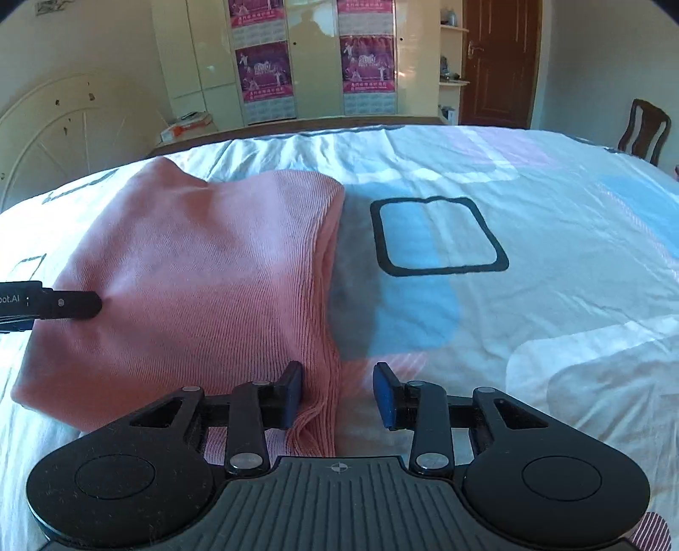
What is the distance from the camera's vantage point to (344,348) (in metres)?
0.19

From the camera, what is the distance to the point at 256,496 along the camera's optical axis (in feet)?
0.15

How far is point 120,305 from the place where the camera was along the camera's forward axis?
0.15 metres

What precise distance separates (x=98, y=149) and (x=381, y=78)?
1955 mm

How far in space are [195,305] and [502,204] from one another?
11.37 inches

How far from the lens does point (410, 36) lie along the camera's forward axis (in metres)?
1.70

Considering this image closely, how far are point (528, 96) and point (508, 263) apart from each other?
11.047 feet

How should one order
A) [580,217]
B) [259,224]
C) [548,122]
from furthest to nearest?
[548,122] → [580,217] → [259,224]

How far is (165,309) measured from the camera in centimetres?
15.5

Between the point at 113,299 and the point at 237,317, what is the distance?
87 mm

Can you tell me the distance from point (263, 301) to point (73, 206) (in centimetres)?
53.7

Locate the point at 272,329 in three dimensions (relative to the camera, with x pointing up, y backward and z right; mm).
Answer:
(-18, -151, -33)

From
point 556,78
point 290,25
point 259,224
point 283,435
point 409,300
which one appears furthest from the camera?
point 556,78

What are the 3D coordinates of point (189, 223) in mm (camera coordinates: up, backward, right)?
(58, -236, -124)

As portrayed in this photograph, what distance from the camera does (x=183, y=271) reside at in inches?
7.78

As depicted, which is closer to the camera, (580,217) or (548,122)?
(580,217)

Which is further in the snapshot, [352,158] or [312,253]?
[352,158]

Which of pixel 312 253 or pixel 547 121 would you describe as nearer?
pixel 312 253

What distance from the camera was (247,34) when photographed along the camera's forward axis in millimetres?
1633

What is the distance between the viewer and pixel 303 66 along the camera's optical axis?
1864 millimetres

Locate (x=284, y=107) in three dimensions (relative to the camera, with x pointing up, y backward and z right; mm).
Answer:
(1418, -2085, -422)

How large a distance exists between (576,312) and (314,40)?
7.889ft

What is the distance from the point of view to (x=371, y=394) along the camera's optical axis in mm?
165
